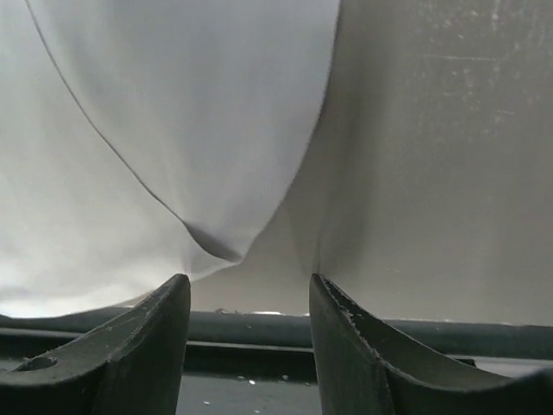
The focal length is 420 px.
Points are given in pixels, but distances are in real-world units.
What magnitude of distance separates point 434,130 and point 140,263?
0.113 metres

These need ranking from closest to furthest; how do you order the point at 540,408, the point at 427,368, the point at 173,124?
the point at 540,408, the point at 427,368, the point at 173,124

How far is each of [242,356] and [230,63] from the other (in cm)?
13.3

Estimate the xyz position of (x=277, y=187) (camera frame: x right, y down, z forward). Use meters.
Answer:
(0.000, -0.006, 0.134)

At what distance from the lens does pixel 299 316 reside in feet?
0.545

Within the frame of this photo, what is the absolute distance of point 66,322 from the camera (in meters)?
0.202

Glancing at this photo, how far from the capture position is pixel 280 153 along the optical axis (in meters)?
0.128

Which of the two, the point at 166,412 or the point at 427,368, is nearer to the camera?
the point at 427,368

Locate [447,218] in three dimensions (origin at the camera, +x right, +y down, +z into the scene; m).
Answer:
(0.053, 0.004, 0.132)

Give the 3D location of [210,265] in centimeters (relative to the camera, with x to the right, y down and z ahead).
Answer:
(-2.4, 2.1, 15.5)

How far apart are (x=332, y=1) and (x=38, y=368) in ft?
0.332

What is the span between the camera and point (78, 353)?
7.7cm

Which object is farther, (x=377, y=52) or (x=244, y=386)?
(x=244, y=386)

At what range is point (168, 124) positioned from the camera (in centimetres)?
12.8

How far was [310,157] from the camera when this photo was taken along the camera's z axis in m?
0.127

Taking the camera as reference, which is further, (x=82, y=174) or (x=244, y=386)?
(x=244, y=386)

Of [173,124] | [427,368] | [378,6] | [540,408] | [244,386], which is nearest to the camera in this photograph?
[540,408]

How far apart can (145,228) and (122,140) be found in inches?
1.33

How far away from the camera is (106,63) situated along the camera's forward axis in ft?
0.395

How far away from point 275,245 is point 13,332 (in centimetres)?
16.6

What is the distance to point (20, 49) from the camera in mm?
121

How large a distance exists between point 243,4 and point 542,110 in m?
0.082

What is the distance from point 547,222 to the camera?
0.420 ft
